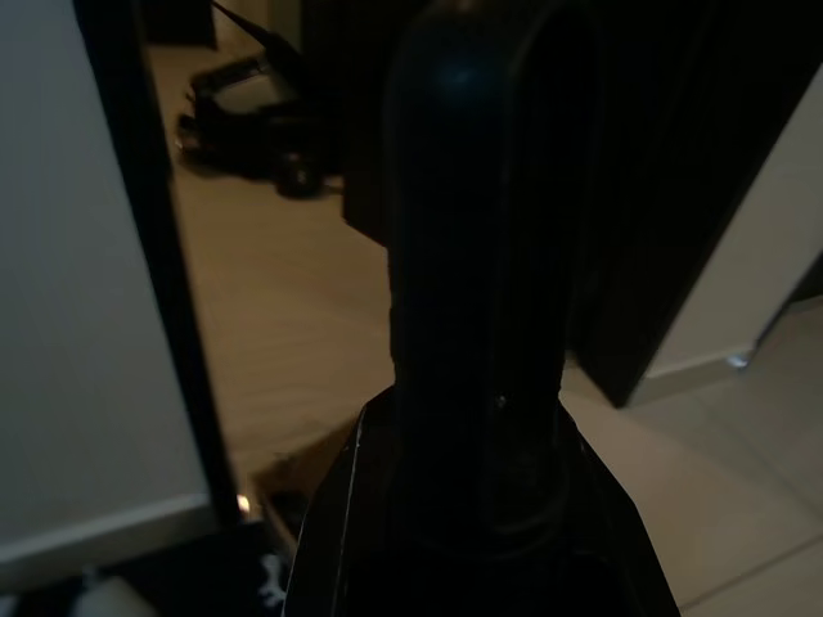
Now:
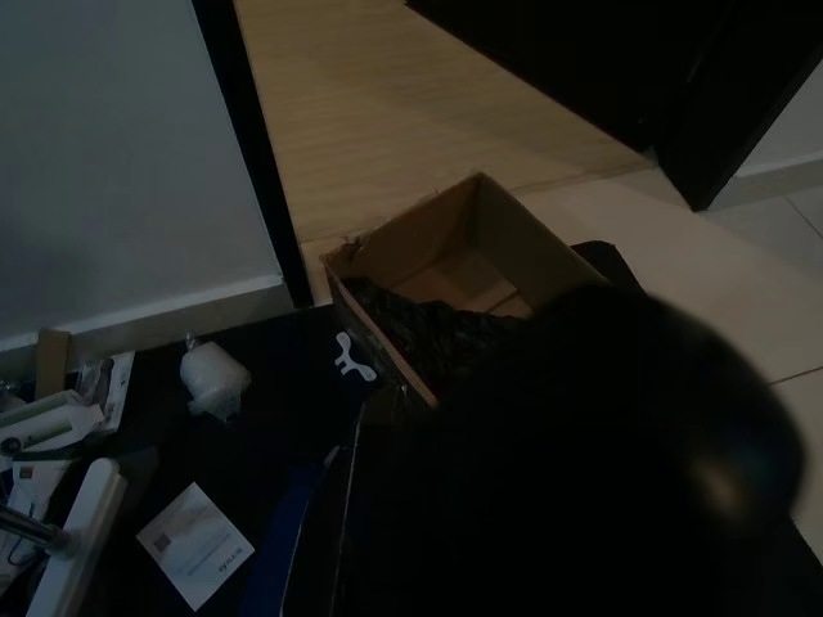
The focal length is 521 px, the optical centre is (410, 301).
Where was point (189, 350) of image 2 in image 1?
[87, 589]
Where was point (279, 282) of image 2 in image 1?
[204, 500]
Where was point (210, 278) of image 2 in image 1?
[126, 500]
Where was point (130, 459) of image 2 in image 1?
out of view
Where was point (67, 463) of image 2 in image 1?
out of view
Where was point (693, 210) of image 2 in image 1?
[615, 406]
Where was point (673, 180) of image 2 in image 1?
[593, 379]
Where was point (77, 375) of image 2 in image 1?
out of view
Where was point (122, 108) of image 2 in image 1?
[57, 341]
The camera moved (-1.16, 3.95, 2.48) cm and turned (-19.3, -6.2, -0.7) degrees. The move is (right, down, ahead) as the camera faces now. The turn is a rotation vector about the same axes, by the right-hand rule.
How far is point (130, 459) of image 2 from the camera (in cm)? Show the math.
Same point in image 1: out of view, so can't triangulate
Depth by eye ≈ 61.6 cm
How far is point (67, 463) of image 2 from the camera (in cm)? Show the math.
Same point in image 1: out of view, so can't triangulate
Depth by eye ≈ 59.8 cm
